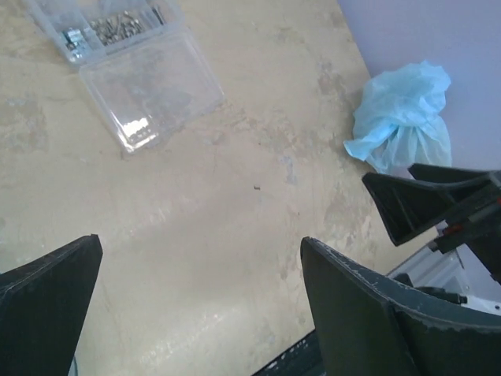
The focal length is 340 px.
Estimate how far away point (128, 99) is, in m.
0.507
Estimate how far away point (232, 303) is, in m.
0.508
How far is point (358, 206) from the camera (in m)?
0.674
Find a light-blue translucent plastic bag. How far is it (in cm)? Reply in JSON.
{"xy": [400, 133], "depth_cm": 63.7}
